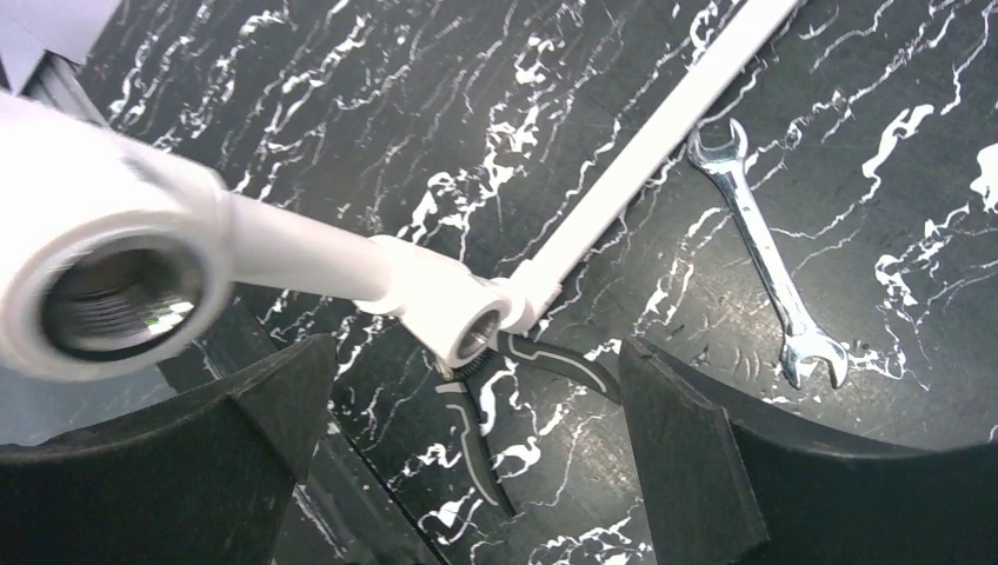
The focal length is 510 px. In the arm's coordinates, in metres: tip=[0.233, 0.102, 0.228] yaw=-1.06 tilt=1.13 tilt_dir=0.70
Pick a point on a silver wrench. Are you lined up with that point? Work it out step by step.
Silver wrench: pixel (809, 344)
Going straight down, the gripper lands at: (605, 376)
Error right in the image ≈ 0.122 m
Error up in the image ≈ 0.015 m
Image right, in the arm's axes = (cos(yaw), sin(yaw)) = (cos(-1.06), sin(-1.06)) = (0.489, -0.872)
Image up, in the arm's axes = (-sin(yaw), cos(yaw)) = (0.872, 0.489)
Move = error right × image right + error up × image up = 0.122 × (0.489, -0.872) + 0.015 × (0.872, 0.489) = (0.073, -0.099) m
Target = tip + move = (0.233, 0.102) + (0.073, -0.099) = (0.306, 0.003) m
Distance to move = √(0.073² + (-0.099)²) = 0.123 m
Lined up (within 0.02 m)? 0.123 ≥ 0.02, so no
